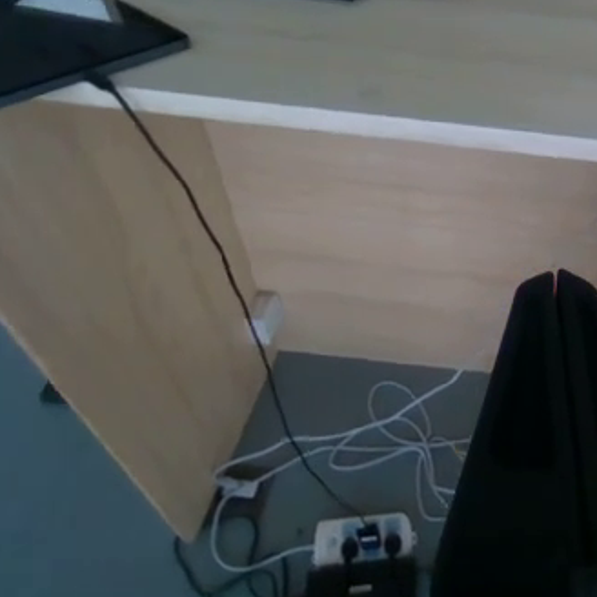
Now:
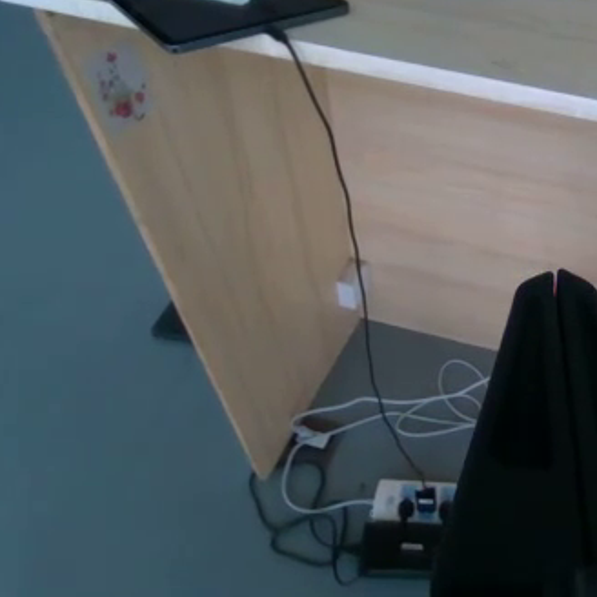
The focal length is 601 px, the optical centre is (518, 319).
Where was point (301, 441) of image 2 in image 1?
[227, 494]
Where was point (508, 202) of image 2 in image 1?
[417, 217]
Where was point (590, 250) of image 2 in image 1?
[509, 255]
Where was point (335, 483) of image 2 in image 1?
[270, 533]
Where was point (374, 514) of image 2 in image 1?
[316, 559]
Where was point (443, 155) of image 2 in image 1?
[341, 175]
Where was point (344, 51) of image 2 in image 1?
[186, 95]
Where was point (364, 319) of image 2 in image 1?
[281, 352]
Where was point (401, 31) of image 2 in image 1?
[252, 65]
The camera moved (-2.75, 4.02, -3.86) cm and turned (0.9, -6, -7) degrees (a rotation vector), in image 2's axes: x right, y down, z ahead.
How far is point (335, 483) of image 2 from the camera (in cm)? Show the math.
In image 1: (270, 533)
Lens distortion: small
With the camera's turn undone = (270, 533) rotated by (-0.9, 6, 7) degrees = (316, 508)
Shift in y = 508 − 483 = 25 px
Pixels from centre = 508 − 319 = 189 px
Depth = (focal length × move down − pixels from centre × move ahead) ÷ shift = (601 × 4.02 − 189 × (-3.86)) ÷ 25 = (2416.02 − (-729.54)) ÷ 25 = 3145.56 ÷ 25 = 125.8 cm
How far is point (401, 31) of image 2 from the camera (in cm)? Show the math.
In image 1: (252, 65)
Lens distortion: small
With the camera's turn undone = (252, 65) rotated by (-0.9, 6, 7) degrees = (356, 60)
Shift in x = 356 − 401 = -45 px
Pixels from centre = 356 − 518 = -162 px
Depth = (focal length × move right − pixels from centre × move ahead) ÷ shift = (601 × (-2.75) − (-162) × (-3.86)) ÷ (-45) = (-1652.75 − 625.32) ÷ (-45) = -2278.07 ÷ (-45) = 50.6 cm
